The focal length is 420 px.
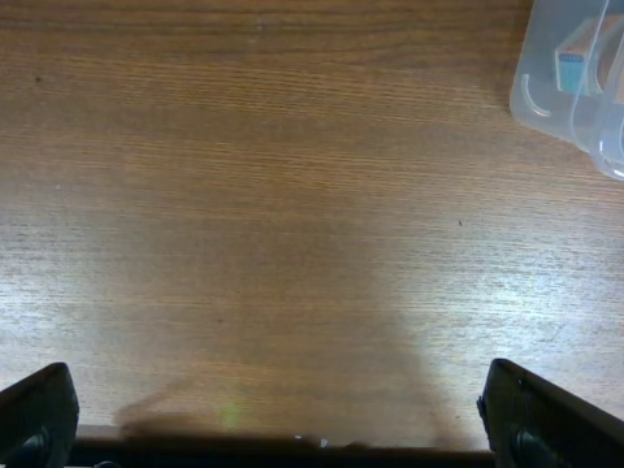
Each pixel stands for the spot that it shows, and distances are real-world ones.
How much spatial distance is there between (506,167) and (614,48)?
0.109 m

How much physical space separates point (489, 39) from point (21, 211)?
0.312 meters

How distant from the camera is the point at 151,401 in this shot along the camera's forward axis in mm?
334

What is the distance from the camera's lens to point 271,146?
263mm

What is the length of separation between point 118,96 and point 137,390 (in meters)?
0.226

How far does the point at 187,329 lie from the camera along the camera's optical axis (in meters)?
0.310

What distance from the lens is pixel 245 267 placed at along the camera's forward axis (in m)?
0.294

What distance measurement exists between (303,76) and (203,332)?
0.194m

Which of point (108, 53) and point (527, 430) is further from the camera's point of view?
point (108, 53)

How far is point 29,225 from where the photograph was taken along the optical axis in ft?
0.892

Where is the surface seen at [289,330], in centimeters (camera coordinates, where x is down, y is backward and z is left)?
(7.3, -31.6, 1.8)

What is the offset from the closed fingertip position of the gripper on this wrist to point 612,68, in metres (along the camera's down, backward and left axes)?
(-0.099, -0.077, -0.125)

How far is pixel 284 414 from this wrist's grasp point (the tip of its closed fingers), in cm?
27.7

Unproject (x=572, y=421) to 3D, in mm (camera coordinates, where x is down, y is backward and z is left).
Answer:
(30, -70, -42)

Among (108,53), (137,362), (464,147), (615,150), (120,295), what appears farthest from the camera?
(137,362)

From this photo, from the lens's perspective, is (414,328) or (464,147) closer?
(464,147)

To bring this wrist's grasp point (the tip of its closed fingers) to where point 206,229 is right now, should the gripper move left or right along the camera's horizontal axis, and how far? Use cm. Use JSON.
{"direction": "left", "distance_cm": 6.4}

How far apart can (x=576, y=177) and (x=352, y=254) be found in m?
0.153

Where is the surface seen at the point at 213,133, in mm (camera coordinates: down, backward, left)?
(-62, -258, 61)

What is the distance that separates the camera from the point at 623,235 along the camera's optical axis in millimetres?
304

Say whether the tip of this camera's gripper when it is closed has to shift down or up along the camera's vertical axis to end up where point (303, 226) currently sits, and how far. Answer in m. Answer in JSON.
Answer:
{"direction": "up", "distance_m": 0.039}

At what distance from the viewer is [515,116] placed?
0.266 metres

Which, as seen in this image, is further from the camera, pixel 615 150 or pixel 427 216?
pixel 427 216

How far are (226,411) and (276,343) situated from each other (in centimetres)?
8.0

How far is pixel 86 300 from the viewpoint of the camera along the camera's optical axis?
0.296m

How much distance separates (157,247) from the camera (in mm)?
284

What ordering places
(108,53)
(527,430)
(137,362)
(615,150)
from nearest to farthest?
(527,430)
(615,150)
(108,53)
(137,362)
